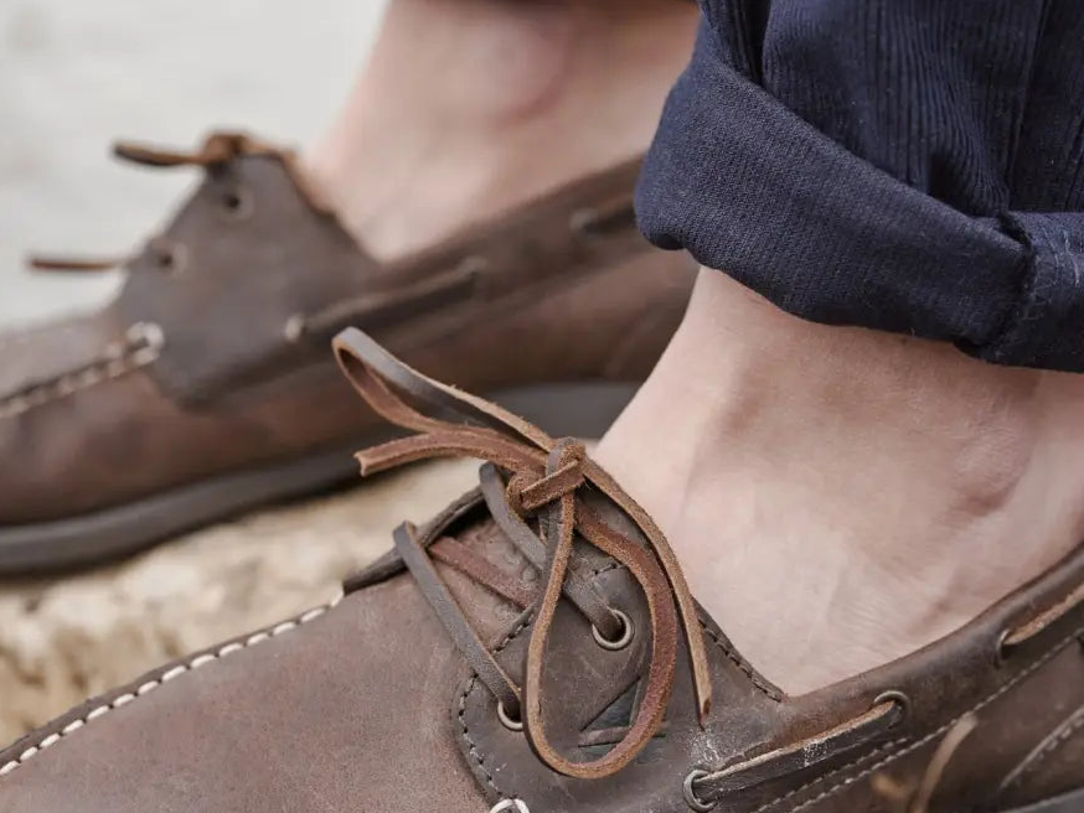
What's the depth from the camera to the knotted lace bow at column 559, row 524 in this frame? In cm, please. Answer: It's roughly 45.8 cm from the lens.
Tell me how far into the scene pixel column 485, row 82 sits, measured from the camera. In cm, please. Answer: 58.5 cm.
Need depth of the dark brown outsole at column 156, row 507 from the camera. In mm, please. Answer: 619 mm, roughly.
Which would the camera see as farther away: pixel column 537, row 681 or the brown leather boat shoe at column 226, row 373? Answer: The brown leather boat shoe at column 226, row 373 is further away.
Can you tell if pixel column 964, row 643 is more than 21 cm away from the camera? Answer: yes
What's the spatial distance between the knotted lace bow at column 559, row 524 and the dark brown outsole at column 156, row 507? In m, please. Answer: They're about 0.187 m apart.
